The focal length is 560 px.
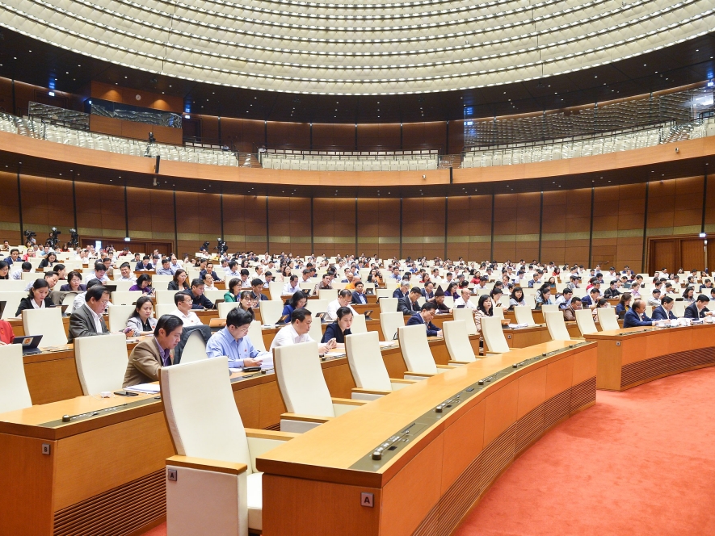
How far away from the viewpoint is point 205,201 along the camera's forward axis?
76.9 ft

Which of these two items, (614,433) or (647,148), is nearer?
(614,433)

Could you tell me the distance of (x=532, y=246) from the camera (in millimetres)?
23015

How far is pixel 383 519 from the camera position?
1.79 m

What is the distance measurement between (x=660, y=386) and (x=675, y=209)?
50.5 ft

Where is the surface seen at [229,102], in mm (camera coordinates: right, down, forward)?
(-4964, -6421, 21571)

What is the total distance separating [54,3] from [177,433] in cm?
1679

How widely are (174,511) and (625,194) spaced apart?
72.1 ft

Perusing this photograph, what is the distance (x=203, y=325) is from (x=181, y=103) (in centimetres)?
1988

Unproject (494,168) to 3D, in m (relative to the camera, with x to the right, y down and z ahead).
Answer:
(4.89, -3.57, 19.85)

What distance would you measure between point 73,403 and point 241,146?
70.5ft

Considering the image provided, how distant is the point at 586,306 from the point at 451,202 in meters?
15.5

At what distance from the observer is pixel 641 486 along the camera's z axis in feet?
11.6

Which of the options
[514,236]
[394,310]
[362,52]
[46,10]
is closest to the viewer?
[394,310]

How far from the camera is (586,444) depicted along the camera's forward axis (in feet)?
14.5

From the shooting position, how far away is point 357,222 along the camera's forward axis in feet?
81.5

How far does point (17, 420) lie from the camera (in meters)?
2.39

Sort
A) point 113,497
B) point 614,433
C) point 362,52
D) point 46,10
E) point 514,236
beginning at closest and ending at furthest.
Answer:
point 113,497 < point 614,433 < point 46,10 < point 362,52 < point 514,236

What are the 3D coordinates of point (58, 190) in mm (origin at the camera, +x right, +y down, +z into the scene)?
(-10842, -2801, 20308)

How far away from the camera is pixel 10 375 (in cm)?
295

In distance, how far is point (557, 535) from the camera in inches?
112

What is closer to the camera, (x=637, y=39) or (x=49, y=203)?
(x=637, y=39)

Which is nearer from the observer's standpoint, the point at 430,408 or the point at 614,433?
the point at 430,408
